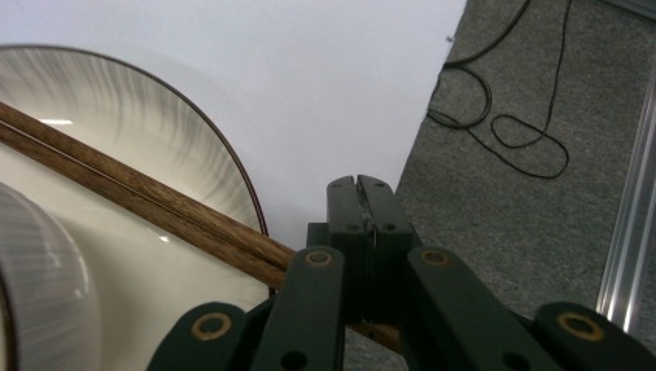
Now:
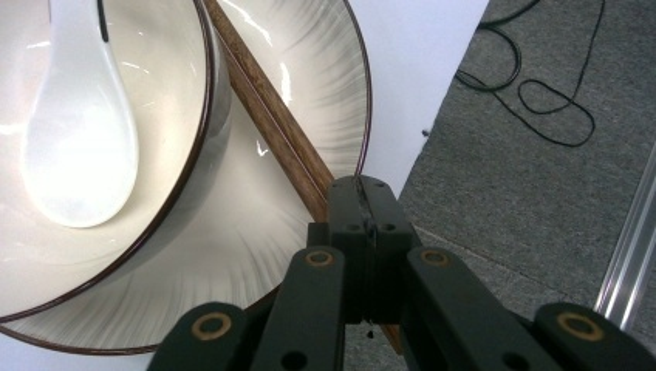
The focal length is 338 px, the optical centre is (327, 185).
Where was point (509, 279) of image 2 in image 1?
hidden
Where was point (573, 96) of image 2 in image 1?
[545, 129]
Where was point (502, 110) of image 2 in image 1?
[477, 146]
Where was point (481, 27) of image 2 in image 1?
[449, 66]
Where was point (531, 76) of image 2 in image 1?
[502, 111]
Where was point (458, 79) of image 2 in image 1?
[431, 118]
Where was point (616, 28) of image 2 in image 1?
[578, 61]
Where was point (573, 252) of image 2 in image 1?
[561, 287]
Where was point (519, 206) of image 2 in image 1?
[502, 242]
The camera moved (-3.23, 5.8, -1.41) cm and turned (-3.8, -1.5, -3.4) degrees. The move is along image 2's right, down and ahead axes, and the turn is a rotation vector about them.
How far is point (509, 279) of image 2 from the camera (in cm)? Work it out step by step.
Same point in image 1: hidden, so can't triangulate
Estimated depth ≈ 78.5 cm
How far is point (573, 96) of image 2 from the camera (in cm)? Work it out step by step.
Same point in image 1: (545, 129)
Lens distortion: small
Without the rotation = (545, 129) rotated by (3.8, 1.5, 3.4) degrees = (564, 118)
Parallax in y = 118 - 96 = 22 px
Pixels from centre = 118 - 185 = -67 px
Depth = (focal length * move down - pixels from centre * move ahead) / parallax = (338 * 5.8 - (-67) * (-1.41)) / 22 = (1960.4 - 94.47) / 22 = 1865.93 / 22 = 84.8 cm
